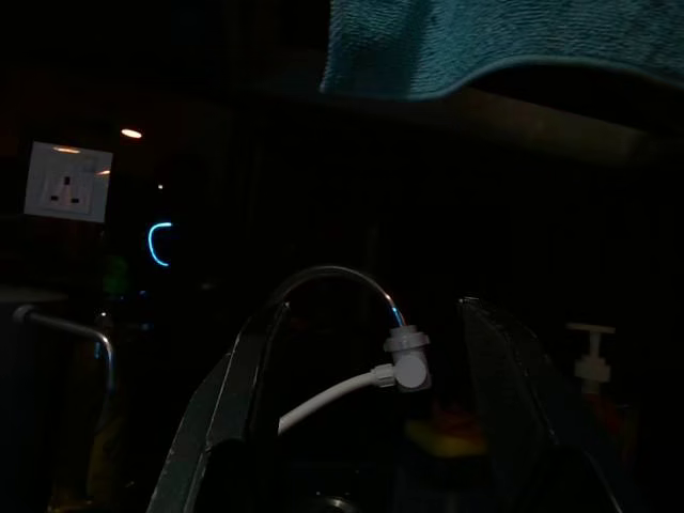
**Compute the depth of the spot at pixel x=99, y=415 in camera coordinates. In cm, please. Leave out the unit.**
41.2

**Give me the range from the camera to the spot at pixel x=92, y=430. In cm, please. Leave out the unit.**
40.7

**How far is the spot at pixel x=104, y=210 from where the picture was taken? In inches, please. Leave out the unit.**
19.2

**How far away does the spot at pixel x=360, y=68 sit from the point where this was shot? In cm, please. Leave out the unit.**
22.0

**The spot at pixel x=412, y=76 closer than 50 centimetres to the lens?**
yes

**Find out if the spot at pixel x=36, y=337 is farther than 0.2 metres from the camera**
yes

